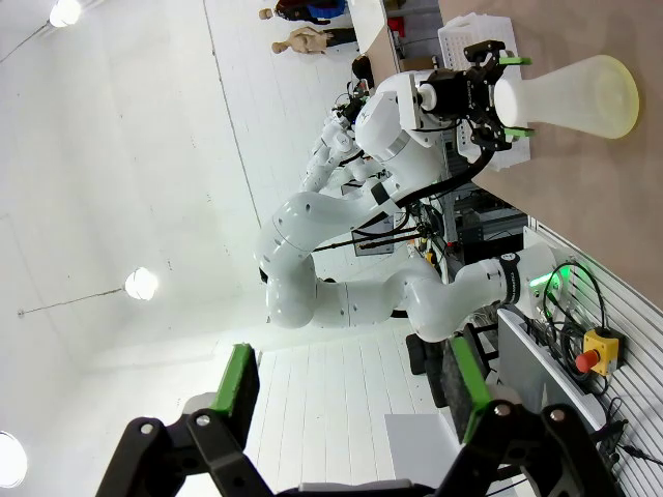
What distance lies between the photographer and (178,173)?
429.4 centimetres

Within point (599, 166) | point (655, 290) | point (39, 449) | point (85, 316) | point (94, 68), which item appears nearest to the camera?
point (655, 290)

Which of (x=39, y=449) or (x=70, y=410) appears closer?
(x=39, y=449)

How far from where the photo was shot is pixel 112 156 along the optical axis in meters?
4.11

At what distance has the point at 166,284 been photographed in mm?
4799

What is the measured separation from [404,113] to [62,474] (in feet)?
12.76

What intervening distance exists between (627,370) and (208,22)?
476.2 centimetres

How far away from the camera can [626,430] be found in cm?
55.1

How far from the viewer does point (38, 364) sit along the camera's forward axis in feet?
10.23

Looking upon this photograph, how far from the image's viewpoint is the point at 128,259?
463.1 centimetres

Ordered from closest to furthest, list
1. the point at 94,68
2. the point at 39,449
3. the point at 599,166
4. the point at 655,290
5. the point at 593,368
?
the point at 655,290 → the point at 599,166 → the point at 593,368 → the point at 39,449 → the point at 94,68

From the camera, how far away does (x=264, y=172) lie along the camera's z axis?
4.40 m

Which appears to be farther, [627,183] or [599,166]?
[599,166]

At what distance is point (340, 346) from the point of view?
3.85m

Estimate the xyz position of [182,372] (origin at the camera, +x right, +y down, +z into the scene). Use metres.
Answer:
(-1.635, 1.280, 3.694)

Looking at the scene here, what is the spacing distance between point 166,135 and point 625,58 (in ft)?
15.29

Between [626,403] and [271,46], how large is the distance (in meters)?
4.49

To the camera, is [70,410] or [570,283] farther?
[70,410]

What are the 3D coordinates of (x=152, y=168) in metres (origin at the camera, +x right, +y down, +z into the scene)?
(-2.270, -1.066, 4.243)

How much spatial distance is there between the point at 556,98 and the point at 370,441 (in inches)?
114.50

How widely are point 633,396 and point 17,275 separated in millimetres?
4818

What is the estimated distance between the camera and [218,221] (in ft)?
14.95

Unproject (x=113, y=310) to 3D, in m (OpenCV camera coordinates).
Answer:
(-3.185, 0.815, 4.732)
